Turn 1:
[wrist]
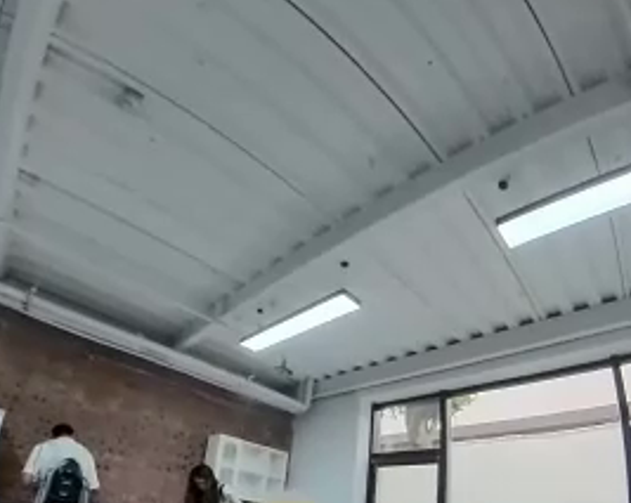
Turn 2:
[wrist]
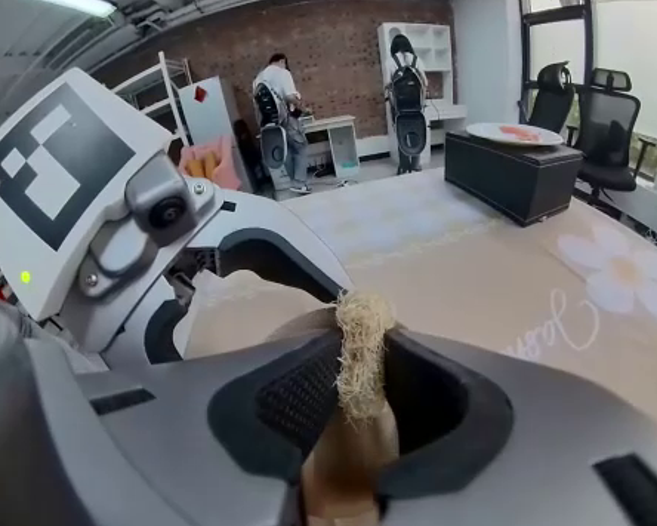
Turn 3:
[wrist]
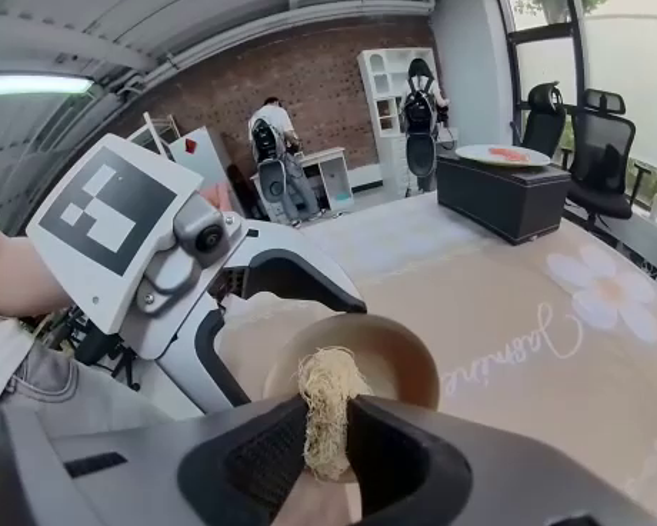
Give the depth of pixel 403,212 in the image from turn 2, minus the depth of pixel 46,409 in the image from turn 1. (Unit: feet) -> -6.9 feet
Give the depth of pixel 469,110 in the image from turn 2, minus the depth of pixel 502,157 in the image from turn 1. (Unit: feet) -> 2.1 feet
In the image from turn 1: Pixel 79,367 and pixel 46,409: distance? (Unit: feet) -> ~1.7 feet
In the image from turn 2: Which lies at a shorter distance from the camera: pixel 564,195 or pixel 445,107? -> pixel 564,195
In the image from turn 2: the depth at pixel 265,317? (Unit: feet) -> ~0.8 feet
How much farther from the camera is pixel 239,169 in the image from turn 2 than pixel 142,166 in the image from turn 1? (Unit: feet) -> 1.4 feet
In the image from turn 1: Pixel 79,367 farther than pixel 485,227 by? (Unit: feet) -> ~1.9 feet
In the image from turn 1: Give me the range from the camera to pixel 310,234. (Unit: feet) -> ~7.9 feet
